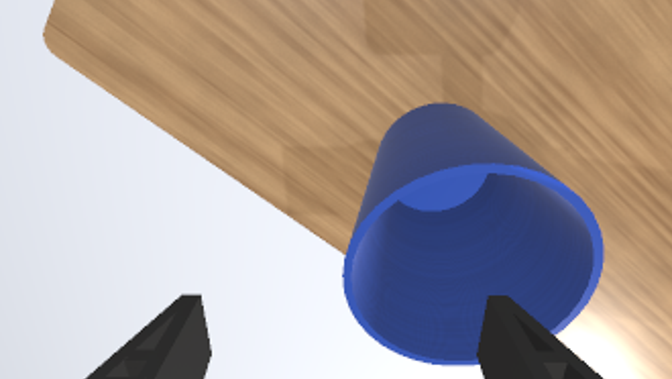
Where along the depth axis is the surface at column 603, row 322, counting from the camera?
28.1 cm

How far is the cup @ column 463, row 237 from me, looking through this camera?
22.6 cm

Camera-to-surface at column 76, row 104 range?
23.9 cm

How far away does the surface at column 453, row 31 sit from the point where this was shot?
21.3 cm

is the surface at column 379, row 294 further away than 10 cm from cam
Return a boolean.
True

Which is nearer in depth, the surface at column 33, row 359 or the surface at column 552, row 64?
The surface at column 552, row 64

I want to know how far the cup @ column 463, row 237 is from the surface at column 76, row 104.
20.2 cm

